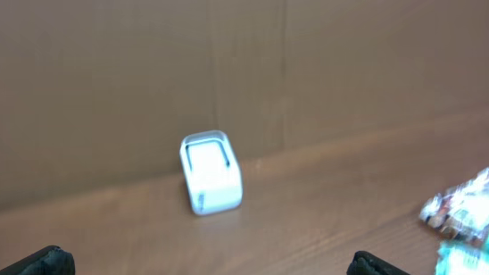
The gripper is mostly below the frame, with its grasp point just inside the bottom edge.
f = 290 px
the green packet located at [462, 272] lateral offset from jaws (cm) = 30.5 right
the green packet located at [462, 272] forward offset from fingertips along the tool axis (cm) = 17.9
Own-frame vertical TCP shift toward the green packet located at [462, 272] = down
